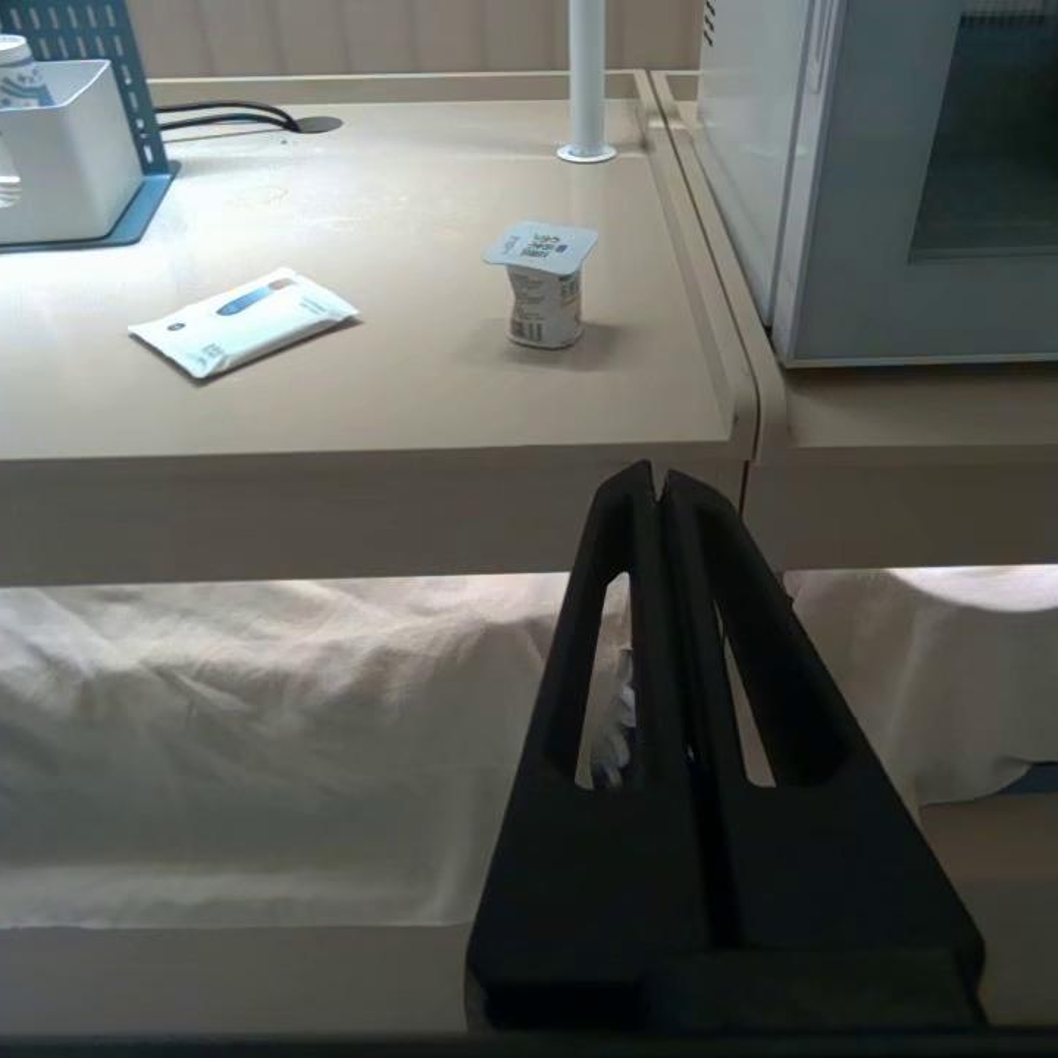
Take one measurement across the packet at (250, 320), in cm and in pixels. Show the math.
Physical span ≈ 12.0 cm
Edges: (163, 355), (329, 290)
Span in the image = √((329 − 163)² + (355 − 290)²) = 178 px
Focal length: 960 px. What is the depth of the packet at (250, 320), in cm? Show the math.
Distance = focal length × physical span / span in the image = 960 × 12.0 / 178 = 64.7 cm
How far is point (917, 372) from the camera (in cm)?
59.8
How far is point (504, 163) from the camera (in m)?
0.901
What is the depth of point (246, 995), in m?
0.971
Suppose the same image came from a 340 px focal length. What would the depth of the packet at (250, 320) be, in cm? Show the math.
Distance = focal length × physical span / span in the image = 340 × 12.0 / 178 = 22.9 cm
